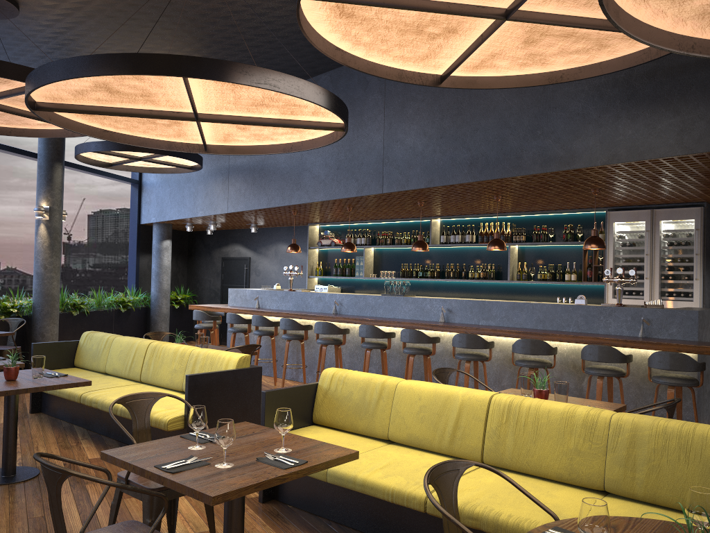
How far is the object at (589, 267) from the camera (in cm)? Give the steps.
Opposite edges: (589, 256), (589, 281)
Physical size ~ 36.4 cm
Apparent size = 281 - 256 = 25 px
Focal length ~ 610 px
Distance = focal length * physical size / apparent size = 610 * 36.4 / 25 = 888.2 cm
